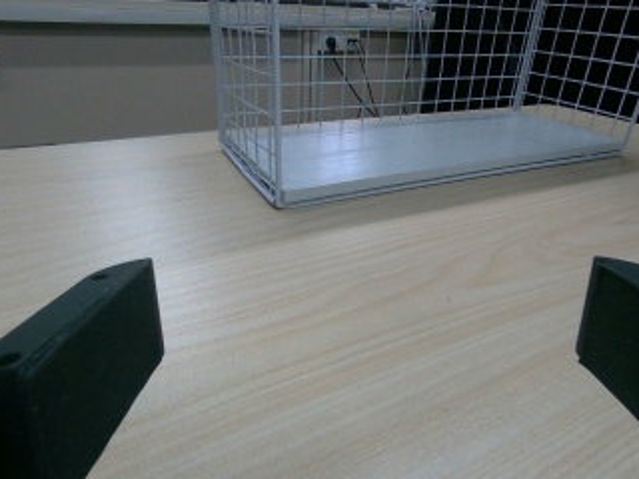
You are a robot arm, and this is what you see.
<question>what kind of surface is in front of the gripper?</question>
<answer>It's a light wood-grain tabletop.</answer>
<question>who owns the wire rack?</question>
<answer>I can't tell who owns it from the photo.</answer>
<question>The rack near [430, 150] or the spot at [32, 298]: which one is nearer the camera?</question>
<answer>The spot at [32, 298] is nearer the lens.</answer>
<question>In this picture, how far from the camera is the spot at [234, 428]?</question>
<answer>Looks like 153 millimeters.</answer>
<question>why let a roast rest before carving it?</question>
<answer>Resting helps the meat hold on to its juices when it's cut.</answer>
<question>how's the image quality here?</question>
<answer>Slightly soft and a bit grainy</answer>
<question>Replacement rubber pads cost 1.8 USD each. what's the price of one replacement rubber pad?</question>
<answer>One replacement rubber pad costs 1.8 USD.</answer>
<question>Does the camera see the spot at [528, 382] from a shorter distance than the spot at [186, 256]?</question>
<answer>yes</answer>
